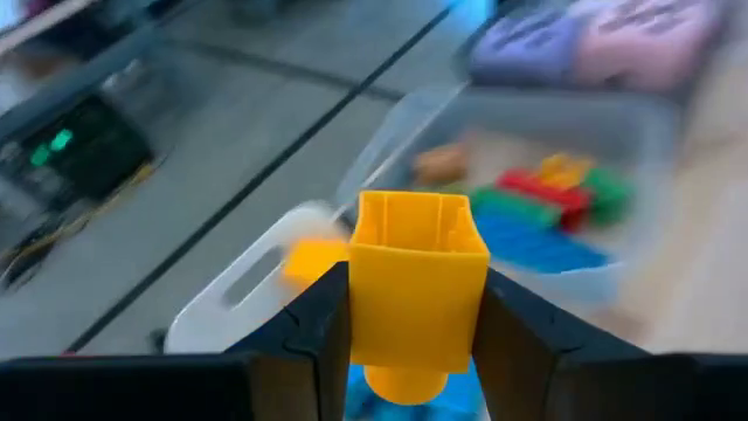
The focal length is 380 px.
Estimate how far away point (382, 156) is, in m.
0.336
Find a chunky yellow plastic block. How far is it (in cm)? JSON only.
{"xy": [427, 328], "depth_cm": 9.1}
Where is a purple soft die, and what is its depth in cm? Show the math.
Location: (523, 52)
Edges: (476, 46), (574, 48)
Apparent span = sqrt((574 - 476)**2 + (48 - 46)**2) = 98 px
Physical span ~ 8.4 cm
Depth = focal length * physical span / apparent span = 380 * 8.4 / 98 = 32.6 cm
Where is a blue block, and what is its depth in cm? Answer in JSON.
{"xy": [539, 249], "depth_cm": 25.5}
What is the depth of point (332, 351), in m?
0.072
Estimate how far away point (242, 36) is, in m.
3.406
